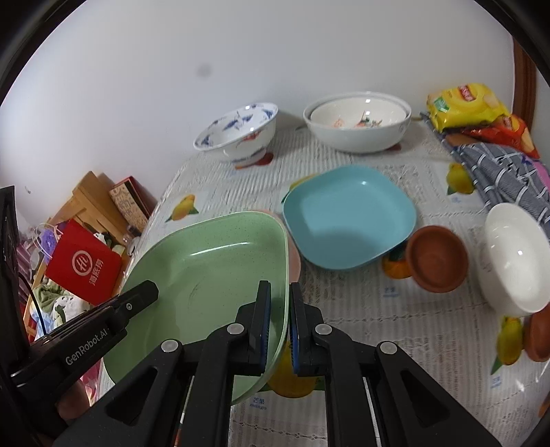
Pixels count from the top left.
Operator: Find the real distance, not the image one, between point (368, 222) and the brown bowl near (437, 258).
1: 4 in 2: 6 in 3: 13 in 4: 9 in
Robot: 1
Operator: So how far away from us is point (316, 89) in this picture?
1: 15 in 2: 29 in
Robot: 1
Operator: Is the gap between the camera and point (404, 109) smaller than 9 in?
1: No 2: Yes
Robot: 1
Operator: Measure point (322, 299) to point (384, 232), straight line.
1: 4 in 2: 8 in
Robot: 1
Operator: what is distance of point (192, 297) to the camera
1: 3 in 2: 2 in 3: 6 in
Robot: 3
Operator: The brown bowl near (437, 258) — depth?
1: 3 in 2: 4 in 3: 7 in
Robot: 3
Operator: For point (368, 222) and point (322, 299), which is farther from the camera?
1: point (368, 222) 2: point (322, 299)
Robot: 1
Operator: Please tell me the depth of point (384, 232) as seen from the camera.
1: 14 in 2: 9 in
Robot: 2
